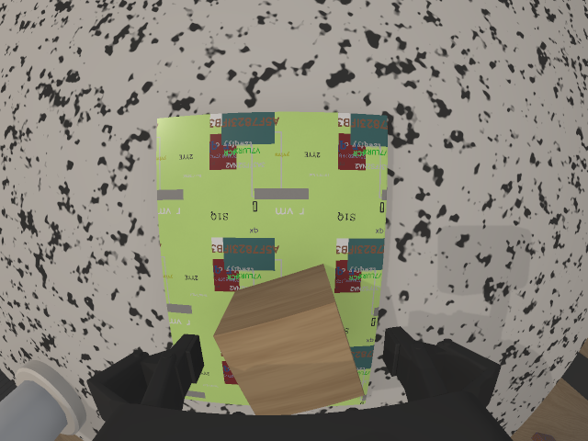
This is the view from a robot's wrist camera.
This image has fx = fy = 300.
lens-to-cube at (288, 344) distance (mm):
124
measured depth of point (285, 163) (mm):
167
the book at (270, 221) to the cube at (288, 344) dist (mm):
73
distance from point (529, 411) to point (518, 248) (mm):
213
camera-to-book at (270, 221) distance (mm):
172
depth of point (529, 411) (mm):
216
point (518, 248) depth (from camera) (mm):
187
